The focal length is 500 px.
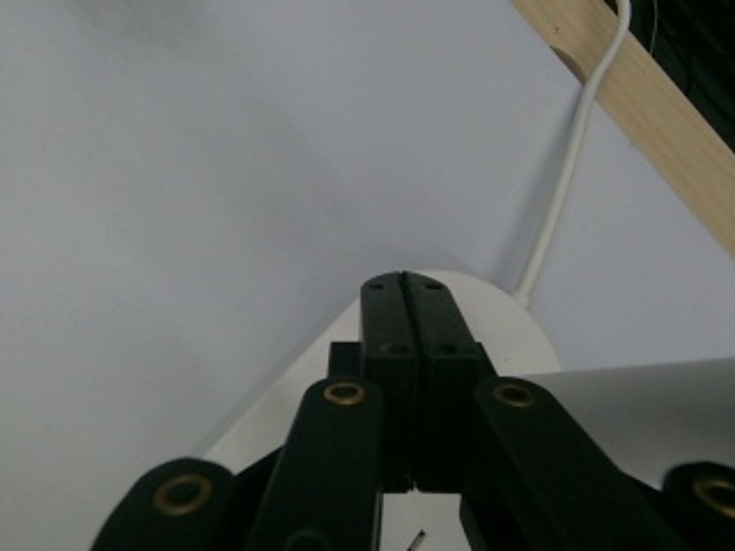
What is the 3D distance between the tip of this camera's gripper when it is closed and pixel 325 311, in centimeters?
8.0

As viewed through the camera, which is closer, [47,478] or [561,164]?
[47,478]

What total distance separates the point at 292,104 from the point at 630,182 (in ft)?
0.576

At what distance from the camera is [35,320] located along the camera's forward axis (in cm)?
15.7

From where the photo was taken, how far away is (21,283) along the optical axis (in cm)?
15.8

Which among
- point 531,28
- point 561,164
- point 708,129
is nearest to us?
point 561,164

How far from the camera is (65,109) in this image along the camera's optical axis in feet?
0.576

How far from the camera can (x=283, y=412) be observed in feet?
0.489

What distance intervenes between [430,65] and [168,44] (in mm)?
117

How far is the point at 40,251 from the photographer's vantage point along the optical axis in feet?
0.531

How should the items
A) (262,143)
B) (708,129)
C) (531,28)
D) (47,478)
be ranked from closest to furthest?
(47,478) → (262,143) → (531,28) → (708,129)

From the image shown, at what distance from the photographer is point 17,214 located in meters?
0.162

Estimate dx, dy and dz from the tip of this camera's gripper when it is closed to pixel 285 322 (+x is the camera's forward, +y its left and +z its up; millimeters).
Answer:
(71, 35, -11)

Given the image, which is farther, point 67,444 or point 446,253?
point 446,253

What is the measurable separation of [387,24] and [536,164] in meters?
0.097

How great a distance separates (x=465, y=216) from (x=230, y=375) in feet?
0.392

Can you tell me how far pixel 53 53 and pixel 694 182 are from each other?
0.329m

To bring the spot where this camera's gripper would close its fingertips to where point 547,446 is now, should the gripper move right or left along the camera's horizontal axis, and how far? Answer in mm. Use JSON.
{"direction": "right", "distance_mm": 17}

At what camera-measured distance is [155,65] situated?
19.1cm

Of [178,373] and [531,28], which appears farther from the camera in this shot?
[531,28]

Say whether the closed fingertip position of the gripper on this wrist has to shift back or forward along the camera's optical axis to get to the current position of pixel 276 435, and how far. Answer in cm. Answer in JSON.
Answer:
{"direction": "forward", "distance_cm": 3.4}

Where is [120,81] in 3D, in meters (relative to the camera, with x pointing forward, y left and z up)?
(0.184, 0.094, 0.074)

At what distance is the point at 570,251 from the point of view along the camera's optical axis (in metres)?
0.237

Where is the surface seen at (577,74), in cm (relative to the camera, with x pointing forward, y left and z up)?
(28.4, -11.8, 11.3)

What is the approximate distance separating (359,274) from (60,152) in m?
0.117

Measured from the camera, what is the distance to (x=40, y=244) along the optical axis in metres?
0.162

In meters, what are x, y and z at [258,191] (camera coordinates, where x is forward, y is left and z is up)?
(0.192, 0.042, 0.033)
